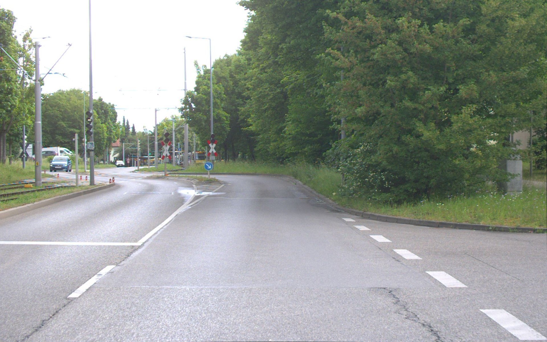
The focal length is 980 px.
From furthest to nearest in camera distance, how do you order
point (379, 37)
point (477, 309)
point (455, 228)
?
point (379, 37) → point (455, 228) → point (477, 309)

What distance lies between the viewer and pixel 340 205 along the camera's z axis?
28589 mm

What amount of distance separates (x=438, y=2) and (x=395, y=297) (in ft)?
53.2

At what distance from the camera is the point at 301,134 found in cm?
5375

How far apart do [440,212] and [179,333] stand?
1569 centimetres

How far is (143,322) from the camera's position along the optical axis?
8.88m

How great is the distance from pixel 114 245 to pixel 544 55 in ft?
47.6

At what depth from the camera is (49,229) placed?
19566 mm

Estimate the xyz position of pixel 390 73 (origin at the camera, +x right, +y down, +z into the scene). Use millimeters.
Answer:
(3229, -2539, 26605)

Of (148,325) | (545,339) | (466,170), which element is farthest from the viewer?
(466,170)

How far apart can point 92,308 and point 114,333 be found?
1327 mm

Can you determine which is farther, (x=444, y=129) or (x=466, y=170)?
(x=444, y=129)

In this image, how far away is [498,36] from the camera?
81.9 feet

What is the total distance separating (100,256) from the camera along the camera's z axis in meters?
14.7

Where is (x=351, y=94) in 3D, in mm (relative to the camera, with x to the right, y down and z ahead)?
(2505, -2254, 30478)

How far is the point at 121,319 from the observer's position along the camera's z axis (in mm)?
9001

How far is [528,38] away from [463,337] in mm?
18458

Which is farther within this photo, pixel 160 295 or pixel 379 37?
pixel 379 37

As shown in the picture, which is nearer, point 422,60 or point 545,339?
point 545,339

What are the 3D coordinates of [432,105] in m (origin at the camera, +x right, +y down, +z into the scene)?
(4.13, -1.57, 25.11)

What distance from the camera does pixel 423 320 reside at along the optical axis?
8987 mm

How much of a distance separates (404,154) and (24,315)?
19.2 m

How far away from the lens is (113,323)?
883cm
